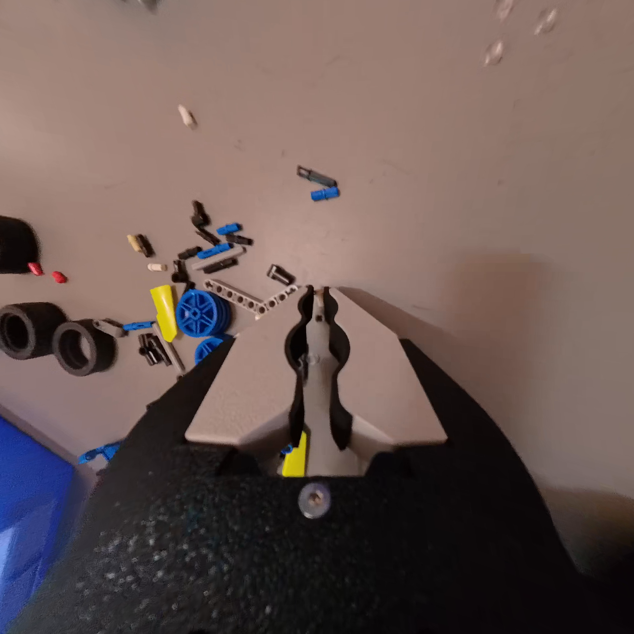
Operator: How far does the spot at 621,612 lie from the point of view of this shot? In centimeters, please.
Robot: Maybe 14.3 centimetres.
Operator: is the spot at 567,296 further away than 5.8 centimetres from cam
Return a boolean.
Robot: true
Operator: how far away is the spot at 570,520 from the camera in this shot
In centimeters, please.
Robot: The depth is 15.0 centimetres.
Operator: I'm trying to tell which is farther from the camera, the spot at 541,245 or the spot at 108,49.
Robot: The spot at 108,49 is more distant.
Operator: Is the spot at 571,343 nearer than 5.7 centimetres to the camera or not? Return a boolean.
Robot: false
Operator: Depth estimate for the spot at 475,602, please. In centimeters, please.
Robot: The camera is 3.9 centimetres from the spot at 475,602.
